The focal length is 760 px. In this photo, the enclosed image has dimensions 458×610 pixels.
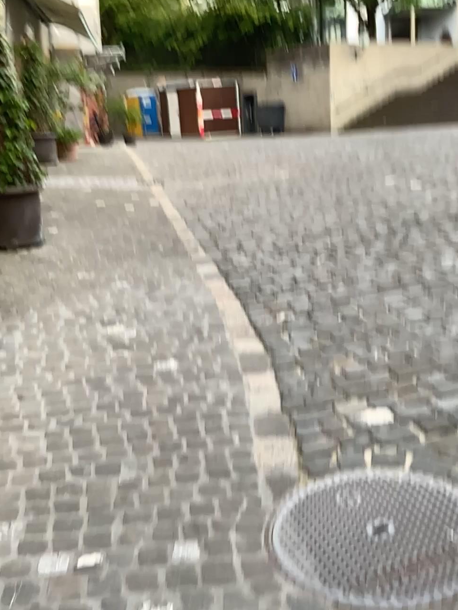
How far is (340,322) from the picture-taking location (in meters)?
4.38

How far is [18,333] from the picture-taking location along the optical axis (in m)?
4.35

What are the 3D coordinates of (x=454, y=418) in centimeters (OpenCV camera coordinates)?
(93, 47, 312)

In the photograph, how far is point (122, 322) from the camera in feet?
14.7

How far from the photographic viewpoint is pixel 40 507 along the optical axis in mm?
2623

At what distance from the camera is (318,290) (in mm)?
4963

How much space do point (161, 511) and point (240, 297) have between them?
2.45 metres

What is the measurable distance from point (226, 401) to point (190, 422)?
10.4 inches

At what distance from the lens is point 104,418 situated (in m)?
3.24

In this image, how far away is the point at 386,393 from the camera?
11.2 ft

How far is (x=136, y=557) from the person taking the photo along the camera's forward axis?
93.1 inches

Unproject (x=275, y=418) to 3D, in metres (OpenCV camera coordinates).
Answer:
(0.20, 0.48, 3.25)

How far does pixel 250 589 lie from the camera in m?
2.21

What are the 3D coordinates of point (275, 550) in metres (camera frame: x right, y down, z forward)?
(0.15, 0.75, 2.38)
